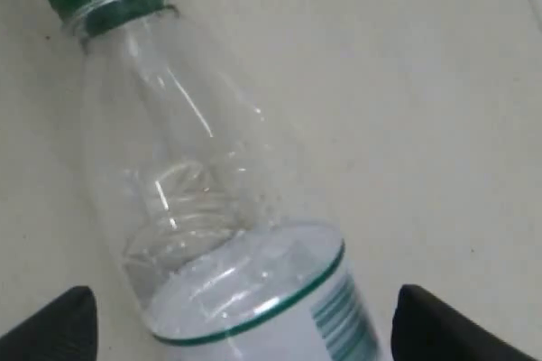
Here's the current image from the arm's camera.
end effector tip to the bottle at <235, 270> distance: 15 millimeters
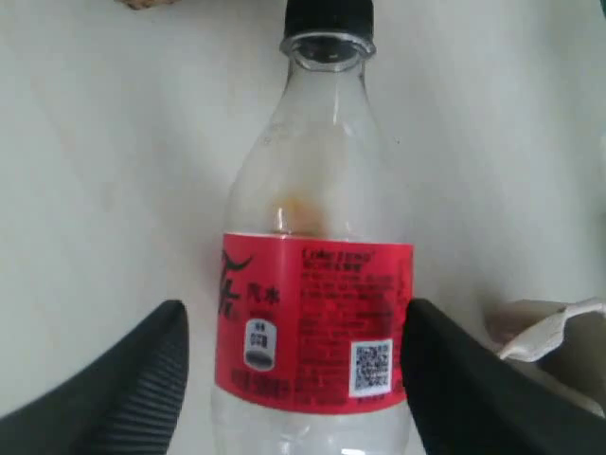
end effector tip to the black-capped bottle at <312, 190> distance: 41 millimeters
